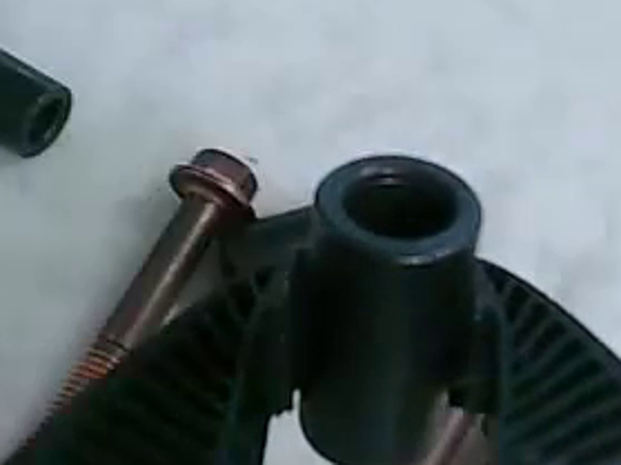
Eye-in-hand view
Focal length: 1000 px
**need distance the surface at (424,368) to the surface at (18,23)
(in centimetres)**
15.9 cm

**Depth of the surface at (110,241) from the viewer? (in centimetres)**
22.2 cm

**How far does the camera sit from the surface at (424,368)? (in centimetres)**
12.6 cm

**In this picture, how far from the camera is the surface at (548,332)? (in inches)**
4.6 in

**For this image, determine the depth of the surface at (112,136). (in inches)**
9.2 in

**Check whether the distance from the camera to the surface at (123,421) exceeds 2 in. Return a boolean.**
True

